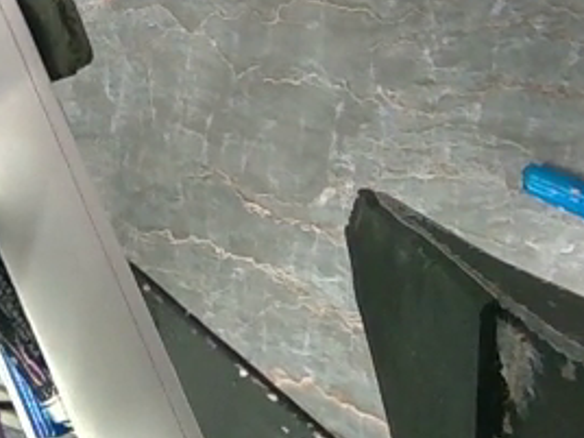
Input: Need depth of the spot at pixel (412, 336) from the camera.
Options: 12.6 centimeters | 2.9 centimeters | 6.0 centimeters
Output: 12.6 centimeters
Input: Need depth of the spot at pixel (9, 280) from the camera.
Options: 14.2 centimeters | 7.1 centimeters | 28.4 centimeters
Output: 14.2 centimeters
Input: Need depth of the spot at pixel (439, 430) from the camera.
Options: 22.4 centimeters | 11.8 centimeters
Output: 11.8 centimeters
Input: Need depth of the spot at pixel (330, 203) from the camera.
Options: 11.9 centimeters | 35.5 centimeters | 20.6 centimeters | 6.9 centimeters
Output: 35.5 centimeters
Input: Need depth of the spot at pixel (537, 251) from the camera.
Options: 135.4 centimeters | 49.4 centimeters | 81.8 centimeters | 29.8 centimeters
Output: 29.8 centimeters
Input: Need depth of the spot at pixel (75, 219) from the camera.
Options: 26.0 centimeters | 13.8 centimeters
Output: 13.8 centimeters
